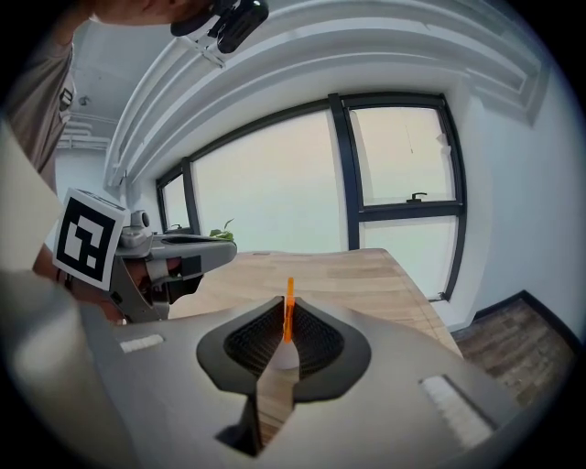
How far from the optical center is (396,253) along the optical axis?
873 mm

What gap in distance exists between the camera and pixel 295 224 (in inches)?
42.28

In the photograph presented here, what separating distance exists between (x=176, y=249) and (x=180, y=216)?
1.98 m

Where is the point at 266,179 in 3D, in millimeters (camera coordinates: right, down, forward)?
(-210, -432, 1072)

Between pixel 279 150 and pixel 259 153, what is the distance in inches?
7.21

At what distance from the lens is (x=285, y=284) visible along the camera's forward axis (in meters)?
0.46

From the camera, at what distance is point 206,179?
128.6cm

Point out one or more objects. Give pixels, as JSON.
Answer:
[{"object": "pale cup", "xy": [286, 358]}, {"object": "stick", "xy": [289, 308]}]

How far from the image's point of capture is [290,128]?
92.7 centimetres

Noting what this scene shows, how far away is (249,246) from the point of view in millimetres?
1263

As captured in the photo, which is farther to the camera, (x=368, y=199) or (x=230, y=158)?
(x=230, y=158)

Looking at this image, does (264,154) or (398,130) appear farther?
(264,154)

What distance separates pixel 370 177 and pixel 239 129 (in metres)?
1.14

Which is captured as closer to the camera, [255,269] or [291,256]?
[255,269]

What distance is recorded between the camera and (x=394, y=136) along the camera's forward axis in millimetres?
702

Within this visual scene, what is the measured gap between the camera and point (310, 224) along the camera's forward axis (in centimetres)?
103.6

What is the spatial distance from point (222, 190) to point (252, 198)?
14.69 inches

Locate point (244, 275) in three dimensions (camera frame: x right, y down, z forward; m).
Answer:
(-0.208, 0.183, 0.560)
